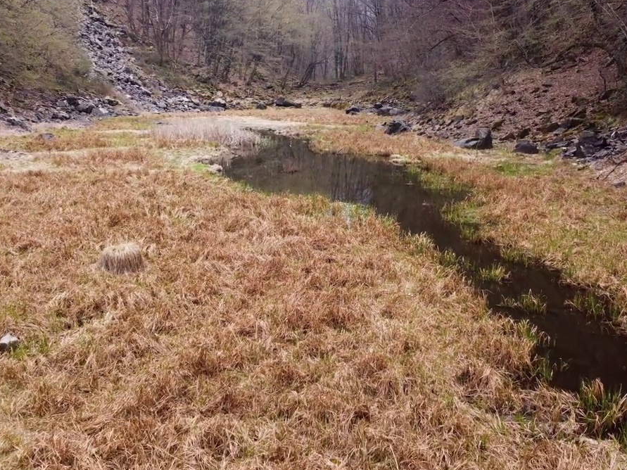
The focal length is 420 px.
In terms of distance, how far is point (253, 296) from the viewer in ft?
20.6

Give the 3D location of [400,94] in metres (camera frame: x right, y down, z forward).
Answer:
(10.50, -17.15, 51.75)

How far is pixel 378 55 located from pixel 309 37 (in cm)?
2401

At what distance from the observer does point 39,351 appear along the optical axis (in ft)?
15.3

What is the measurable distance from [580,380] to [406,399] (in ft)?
7.54

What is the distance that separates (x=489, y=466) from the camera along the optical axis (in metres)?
3.57

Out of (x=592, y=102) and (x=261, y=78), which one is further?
(x=261, y=78)

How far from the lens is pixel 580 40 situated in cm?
2334

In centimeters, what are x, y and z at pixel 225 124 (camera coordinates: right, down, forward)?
(-599, -746, 2828)

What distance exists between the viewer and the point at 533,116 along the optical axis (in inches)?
881

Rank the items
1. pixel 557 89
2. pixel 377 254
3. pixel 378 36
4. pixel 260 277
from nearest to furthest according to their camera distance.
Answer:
pixel 260 277 → pixel 377 254 → pixel 557 89 → pixel 378 36

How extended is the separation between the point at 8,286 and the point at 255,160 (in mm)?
14736

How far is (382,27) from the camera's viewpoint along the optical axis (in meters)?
60.7

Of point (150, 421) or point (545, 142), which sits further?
point (545, 142)

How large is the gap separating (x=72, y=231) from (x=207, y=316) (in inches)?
161

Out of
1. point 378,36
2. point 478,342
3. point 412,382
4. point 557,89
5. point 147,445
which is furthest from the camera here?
point 378,36

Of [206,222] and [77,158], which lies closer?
[206,222]

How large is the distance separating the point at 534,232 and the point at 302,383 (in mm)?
7361

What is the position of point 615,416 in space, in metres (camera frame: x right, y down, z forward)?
(2.99, 1.80, 4.32)

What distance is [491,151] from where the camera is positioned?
20.5 meters

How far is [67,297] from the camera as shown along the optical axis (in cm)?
562

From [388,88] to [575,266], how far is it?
54.7 meters

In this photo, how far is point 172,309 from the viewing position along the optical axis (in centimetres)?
563
